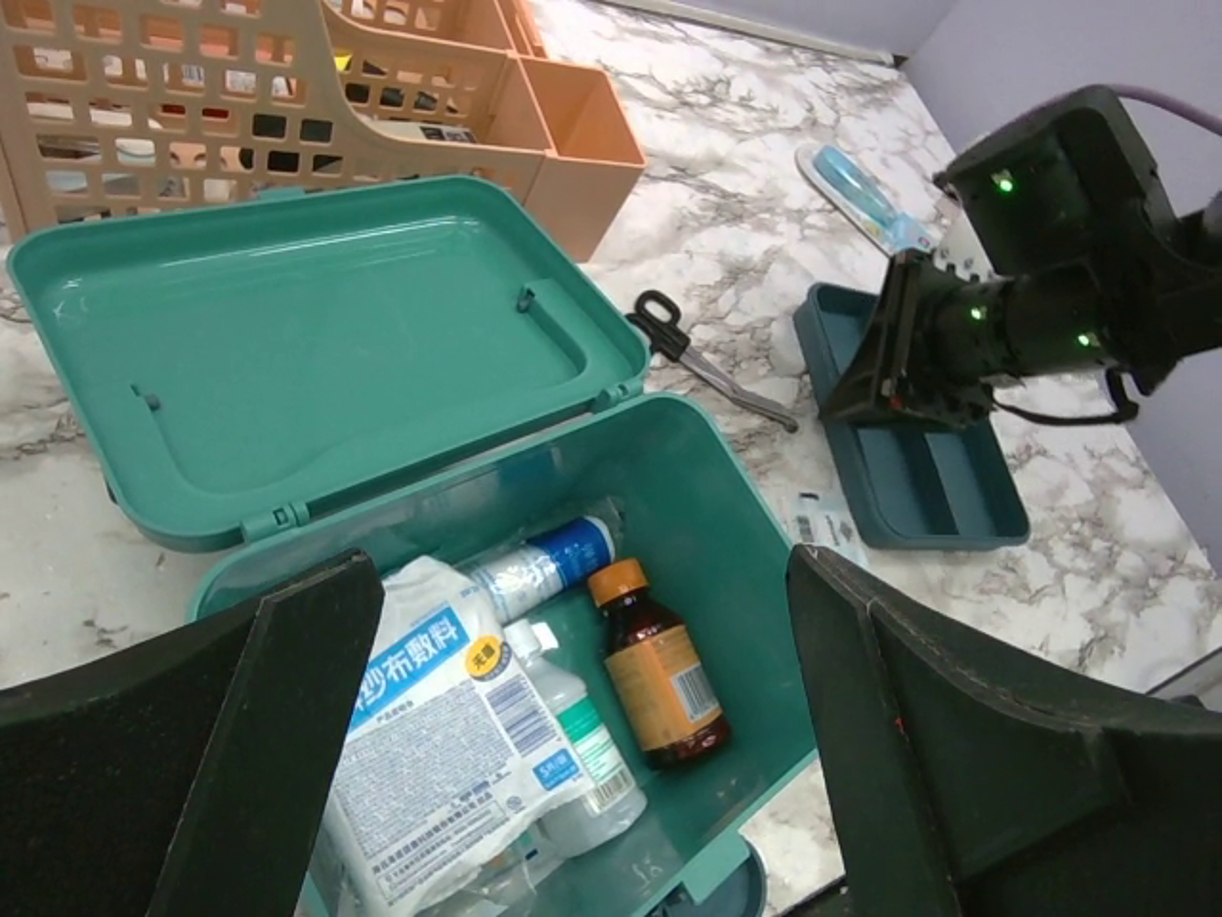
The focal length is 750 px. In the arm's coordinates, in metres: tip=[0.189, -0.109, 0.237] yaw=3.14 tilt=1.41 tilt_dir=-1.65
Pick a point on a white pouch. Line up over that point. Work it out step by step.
White pouch: at (442, 726)
Spot straight below the gripper: (420, 712)
Error right in the image ≈ 0.008 m
Error up in the image ≈ -0.004 m
Image right, in the arm's axes = (cos(yaw), sin(yaw)) = (cos(3.14), sin(3.14)) = (-1.000, 0.002)
Image up, in the arm's axes = (-sin(yaw), cos(yaw)) = (-0.002, -1.000)
Move = error right * image right + error up * image up = 0.008 * (-1.000, 0.002) + (-0.004) * (-0.002, -1.000) = (-0.008, 0.004) m
New position = tip + move = (0.189, -0.109) + (-0.008, 0.004) = (0.181, -0.105) m
Distance to move = sqrt((-0.008)^2 + 0.004^2) = 0.009 m
Lined up before the move (within 0.02 m)? 0.009 < 0.02, so yes
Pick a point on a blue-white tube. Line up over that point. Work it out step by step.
Blue-white tube: at (545, 562)
Spot straight below the gripper: (420, 712)
Error right in the image ≈ 0.059 m
Error up in the image ≈ 0.084 m
Image right, in the arm's axes = (cos(yaw), sin(yaw)) = (cos(3.14), sin(3.14)) = (-1.000, 0.002)
Image up, in the arm's axes = (-sin(yaw), cos(yaw)) = (-0.002, -1.000)
Move = error right * image right + error up * image up = 0.059 * (-1.000, 0.002) + 0.084 * (-0.002, -1.000) = (-0.059, -0.084) m
New position = tip + move = (0.189, -0.109) + (-0.059, -0.084) = (0.130, -0.193) m
Distance to move = sqrt((-0.059)^2 + (-0.084)^2) = 0.103 m
Lined up before the move (within 0.02 m)? 0.103 >= 0.02, so no
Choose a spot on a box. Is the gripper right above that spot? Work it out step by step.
Box: at (745, 518)
Spot straight below the gripper: (420, 712)
Error right in the image ≈ 0.123 m
Error up in the image ≈ 0.085 m
Image right, in the arm's axes = (cos(yaw), sin(yaw)) = (cos(3.14), sin(3.14)) = (-1.000, 0.002)
Image up, in the arm's axes = (-sin(yaw), cos(yaw)) = (-0.002, -1.000)
Move = error right * image right + error up * image up = 0.123 * (-1.000, 0.002) + 0.085 * (-0.002, -1.000) = (-0.123, -0.085) m
New position = tip + move = (0.189, -0.109) + (-0.123, -0.085) = (0.066, -0.194) m
Distance to move = sqrt((-0.123)^2 + (-0.085)^2) = 0.150 m
Lined up (within 0.02 m)? 0.150 >= 0.02, so no
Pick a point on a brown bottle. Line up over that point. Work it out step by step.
Brown bottle: at (659, 669)
Spot straight below the gripper: (420, 712)
Error right in the image ≈ 0.114 m
Error up in the image ≈ 0.035 m
Image right, in the arm's axes = (cos(yaw), sin(yaw)) = (cos(3.14), sin(3.14)) = (-1.000, 0.002)
Image up, in the arm's axes = (-sin(yaw), cos(yaw)) = (-0.002, -1.000)
Move = error right * image right + error up * image up = 0.114 * (-1.000, 0.002) + 0.035 * (-0.002, -1.000) = (-0.114, -0.035) m
New position = tip + move = (0.189, -0.109) + (-0.114, -0.035) = (0.075, -0.144) m
Distance to move = sqrt((-0.114)^2 + (-0.035)^2) = 0.119 m
Lined up before the move (within 0.02 m)? 0.119 >= 0.02, so no
